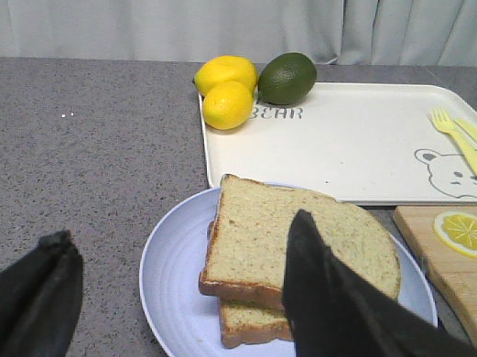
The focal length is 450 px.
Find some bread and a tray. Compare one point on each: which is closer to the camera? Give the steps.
Bread: pixel (245, 252), depth ≈ 33.2 cm
Tray: pixel (362, 144), depth ≈ 55.9 cm
Comparison: 33.2 < 55.9
Closer to the camera: bread
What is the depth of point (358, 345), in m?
0.081
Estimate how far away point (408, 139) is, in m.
0.570
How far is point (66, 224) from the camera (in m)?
0.429
